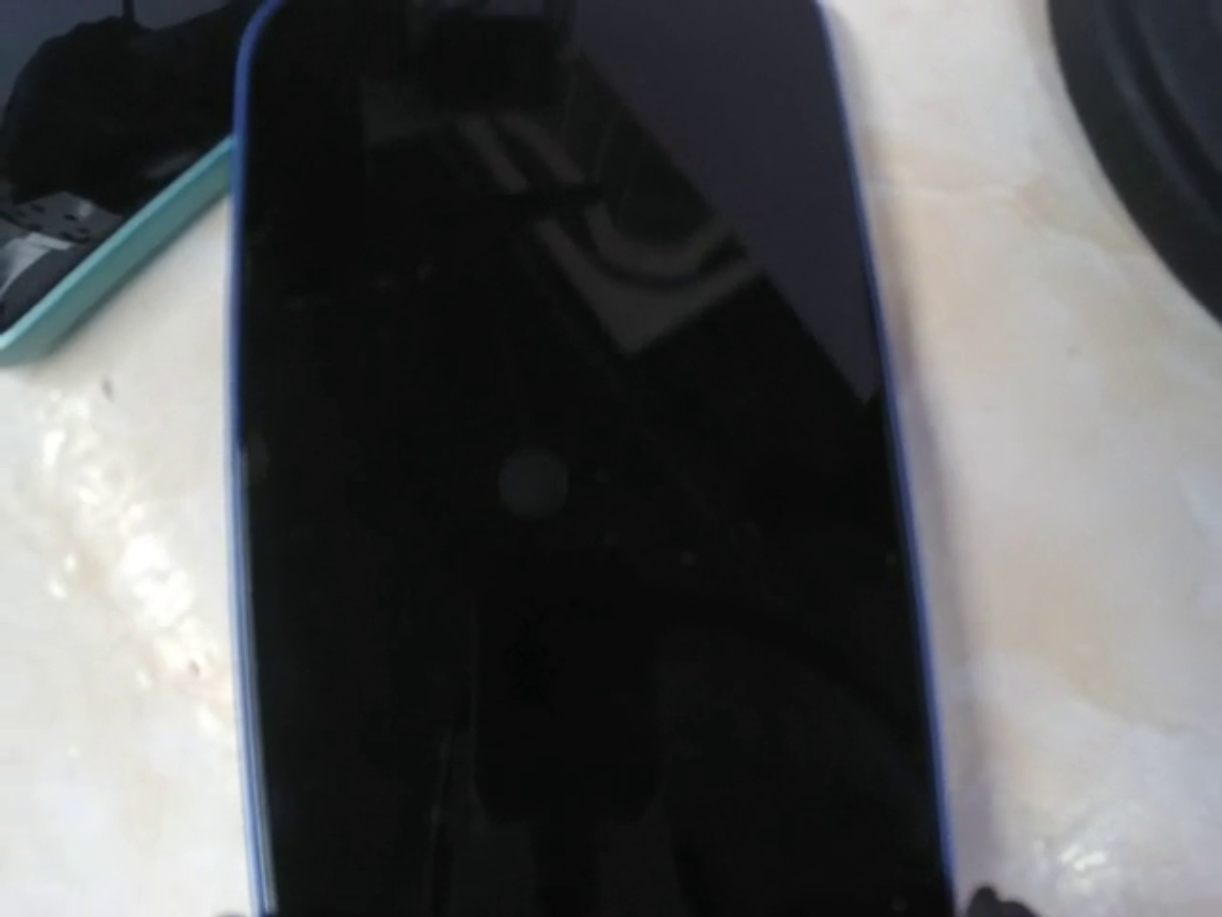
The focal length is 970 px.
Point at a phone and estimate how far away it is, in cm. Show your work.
Pixel: (583, 654)
Edges: (233, 464), (899, 452)
Apparent size = √((899 − 233)² + (464 − 452)²) = 666 px
True size ≈ 7.2 cm
Distance = focal length × true size / apparent size = 970 × 7.2 / 666 = 10.5 cm
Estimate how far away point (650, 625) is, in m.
0.100
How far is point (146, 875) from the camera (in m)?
0.113
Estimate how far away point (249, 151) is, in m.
0.108
